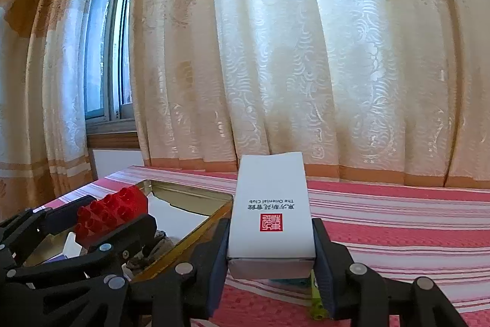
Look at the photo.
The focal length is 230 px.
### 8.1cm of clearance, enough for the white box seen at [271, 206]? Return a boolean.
True

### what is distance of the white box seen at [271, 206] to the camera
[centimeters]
The distance from the camera to the white box seen at [271, 206] is 11.8cm.

